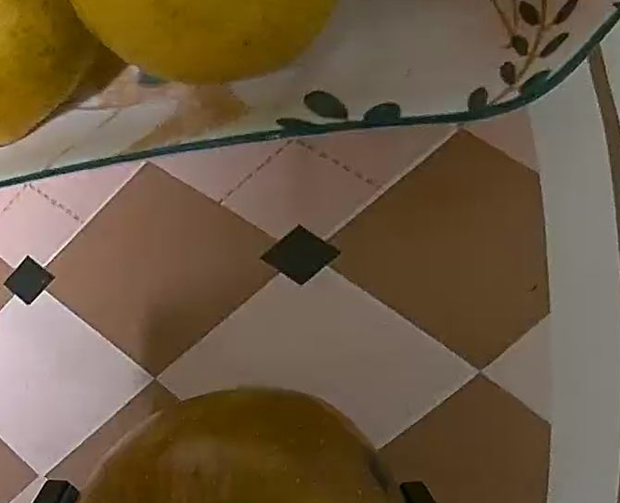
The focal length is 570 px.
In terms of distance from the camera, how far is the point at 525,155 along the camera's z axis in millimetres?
133

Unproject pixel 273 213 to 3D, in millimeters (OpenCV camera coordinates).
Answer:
(-9, -9, 142)

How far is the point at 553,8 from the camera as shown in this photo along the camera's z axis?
0.117m

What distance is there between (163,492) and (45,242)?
101mm

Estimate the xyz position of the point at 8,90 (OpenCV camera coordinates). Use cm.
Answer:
(-6.6, -3.9, 11.4)

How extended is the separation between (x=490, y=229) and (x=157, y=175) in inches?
3.39

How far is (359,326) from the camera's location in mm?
135

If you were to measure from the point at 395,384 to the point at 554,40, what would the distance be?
8.7 cm

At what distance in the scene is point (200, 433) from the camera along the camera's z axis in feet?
0.287

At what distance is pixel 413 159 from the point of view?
13.8 cm

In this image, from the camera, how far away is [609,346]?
0.123 metres

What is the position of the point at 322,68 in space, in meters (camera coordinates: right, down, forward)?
(0.004, -0.044, 0.132)

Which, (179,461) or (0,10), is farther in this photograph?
(0,10)

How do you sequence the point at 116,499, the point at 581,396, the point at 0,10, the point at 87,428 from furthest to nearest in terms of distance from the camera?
the point at 87,428
the point at 581,396
the point at 0,10
the point at 116,499

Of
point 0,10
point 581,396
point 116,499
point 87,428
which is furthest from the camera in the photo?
point 87,428

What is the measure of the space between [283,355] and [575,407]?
73 millimetres

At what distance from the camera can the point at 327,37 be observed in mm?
135

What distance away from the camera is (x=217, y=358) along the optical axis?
0.140 m

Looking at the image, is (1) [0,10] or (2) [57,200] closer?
(1) [0,10]

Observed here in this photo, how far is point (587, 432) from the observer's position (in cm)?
12.2

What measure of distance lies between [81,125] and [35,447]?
9.4 centimetres

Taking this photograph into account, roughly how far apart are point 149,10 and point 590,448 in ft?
0.443

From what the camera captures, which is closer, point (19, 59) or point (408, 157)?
point (19, 59)
